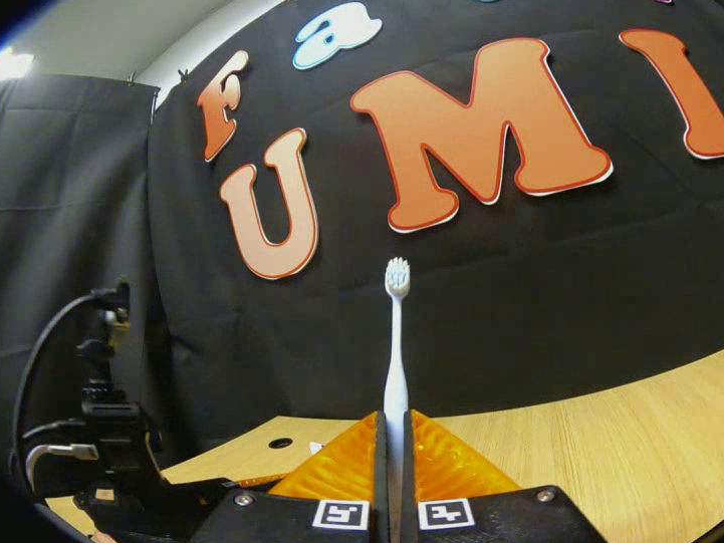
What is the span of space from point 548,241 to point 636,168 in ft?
0.660

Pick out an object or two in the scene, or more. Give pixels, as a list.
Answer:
- light wooden counter (648, 465)
- slim white toothbrush (396, 344)

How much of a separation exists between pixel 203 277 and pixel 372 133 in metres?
0.607

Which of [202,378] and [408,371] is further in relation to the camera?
[202,378]

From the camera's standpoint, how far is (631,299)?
361 millimetres

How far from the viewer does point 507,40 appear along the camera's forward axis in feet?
1.212

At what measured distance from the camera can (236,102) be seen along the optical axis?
696 mm

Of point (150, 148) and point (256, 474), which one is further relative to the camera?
point (150, 148)

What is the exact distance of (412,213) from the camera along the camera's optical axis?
505 mm

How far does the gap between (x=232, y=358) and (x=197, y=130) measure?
75.1 centimetres

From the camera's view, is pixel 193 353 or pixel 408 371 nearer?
pixel 408 371

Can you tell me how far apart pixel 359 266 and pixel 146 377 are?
723 millimetres

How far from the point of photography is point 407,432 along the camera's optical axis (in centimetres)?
11.8

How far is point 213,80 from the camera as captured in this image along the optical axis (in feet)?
2.439

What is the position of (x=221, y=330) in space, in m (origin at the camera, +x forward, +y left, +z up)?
(0.799, 0.384, -0.180)

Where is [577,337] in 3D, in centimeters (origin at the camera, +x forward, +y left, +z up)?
(41.4, -33.9, -12.0)

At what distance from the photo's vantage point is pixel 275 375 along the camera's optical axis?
0.739 m

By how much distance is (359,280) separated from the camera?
582 mm
